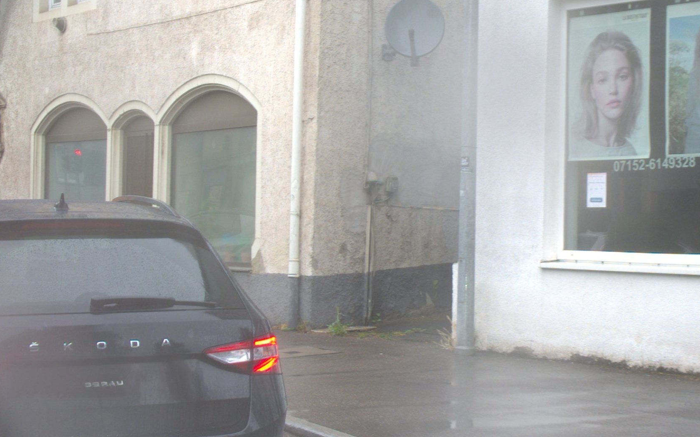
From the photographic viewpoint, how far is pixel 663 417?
38.9 feet

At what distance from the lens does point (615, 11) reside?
41.9 ft

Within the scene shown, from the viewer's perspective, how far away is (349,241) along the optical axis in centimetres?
1577

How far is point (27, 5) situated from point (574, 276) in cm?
1189

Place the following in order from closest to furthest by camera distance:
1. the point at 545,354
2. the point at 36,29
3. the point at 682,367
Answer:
the point at 682,367
the point at 545,354
the point at 36,29

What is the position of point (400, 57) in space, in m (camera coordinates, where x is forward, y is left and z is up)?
(16.23, -0.57, 1.81)

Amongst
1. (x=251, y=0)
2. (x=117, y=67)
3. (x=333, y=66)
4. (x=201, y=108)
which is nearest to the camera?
(x=333, y=66)

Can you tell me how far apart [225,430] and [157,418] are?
0.25m

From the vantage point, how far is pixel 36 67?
839 inches

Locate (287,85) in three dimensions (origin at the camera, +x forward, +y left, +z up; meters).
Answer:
(16.07, 0.70, 1.48)

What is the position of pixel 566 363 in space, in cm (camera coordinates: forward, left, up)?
(1264, -190, -126)

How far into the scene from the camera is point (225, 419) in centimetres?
526

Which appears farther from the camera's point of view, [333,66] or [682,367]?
[333,66]

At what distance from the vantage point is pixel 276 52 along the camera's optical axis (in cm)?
1623

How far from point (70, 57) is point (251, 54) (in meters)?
4.67

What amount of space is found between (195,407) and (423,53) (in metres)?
10.7

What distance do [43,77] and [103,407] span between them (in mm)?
16614

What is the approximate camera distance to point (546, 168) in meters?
12.9

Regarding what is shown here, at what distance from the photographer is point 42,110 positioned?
21176mm

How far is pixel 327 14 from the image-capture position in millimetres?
15578

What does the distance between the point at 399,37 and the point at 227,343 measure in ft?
35.8

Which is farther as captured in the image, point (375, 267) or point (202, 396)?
point (375, 267)

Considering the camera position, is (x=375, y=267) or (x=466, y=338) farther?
(x=375, y=267)
